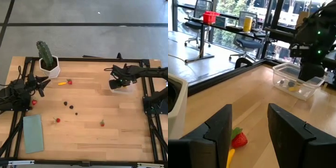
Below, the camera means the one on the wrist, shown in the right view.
The arm's lateral step to align the jaws with the strawberry at (239, 139) is 4 mm left.
Seen from the hand camera, aiming at the strawberry at (239, 139) calls for a shift down.
